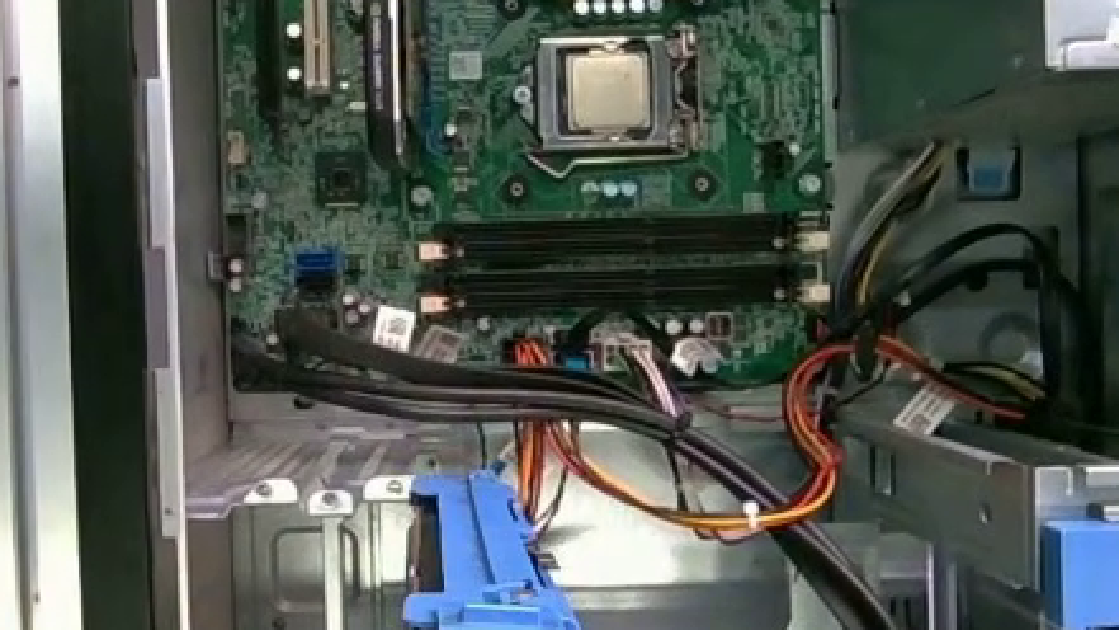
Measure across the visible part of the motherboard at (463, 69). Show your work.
Actual span ≈ 24.3 cm
Endpoints: (221, 73), (820, 64)
Span in the image = √((820 − 221)² + (73 − 64)²) = 599 px
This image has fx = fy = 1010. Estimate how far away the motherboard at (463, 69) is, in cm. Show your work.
Depth = focal length × actual span / span in the image = 1010 × 24.3 / 599 = 41.0 cm
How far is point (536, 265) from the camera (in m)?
0.406
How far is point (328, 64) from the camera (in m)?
0.398
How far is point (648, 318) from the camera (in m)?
0.400
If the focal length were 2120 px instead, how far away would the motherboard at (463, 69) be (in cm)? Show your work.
Depth = focal length × actual span / span in the image = 2120 × 24.3 / 599 = 86.0 cm
